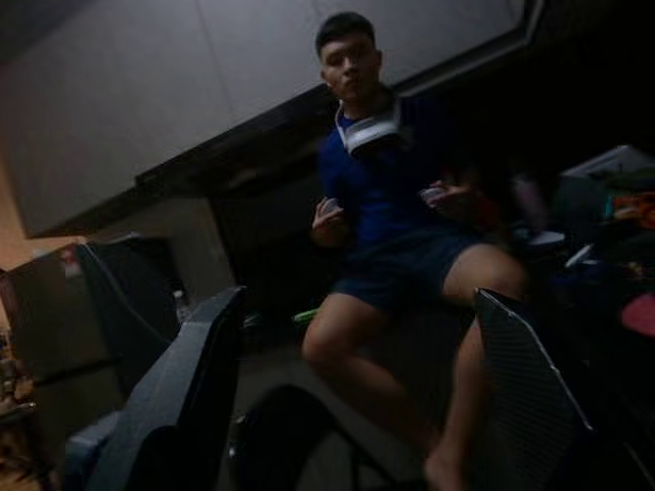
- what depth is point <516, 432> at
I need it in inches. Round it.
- The depth is 3 in.
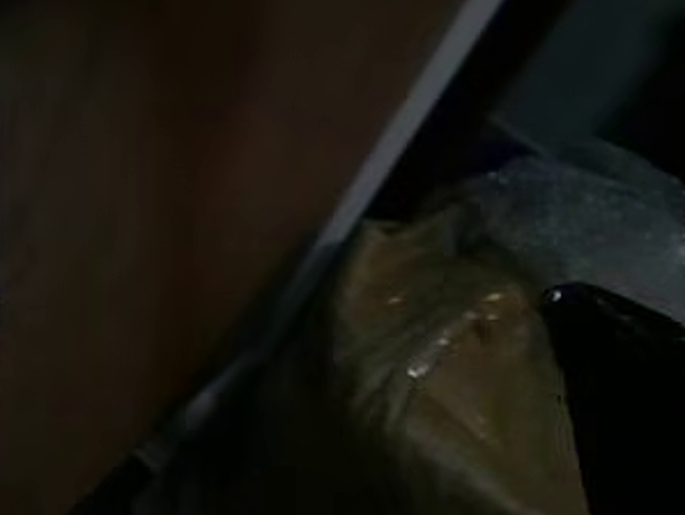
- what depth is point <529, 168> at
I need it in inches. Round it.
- The depth is 34 in.
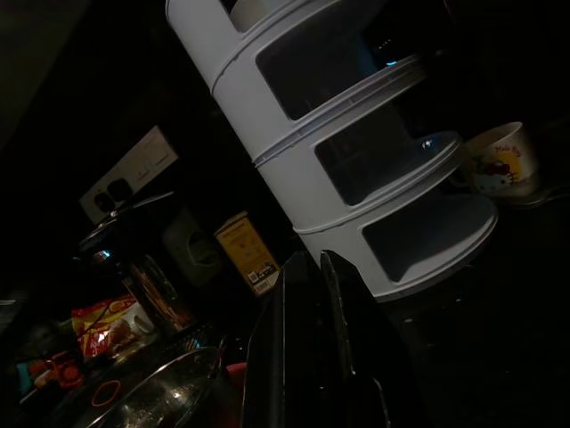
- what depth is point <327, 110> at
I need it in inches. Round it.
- The depth is 14 in.
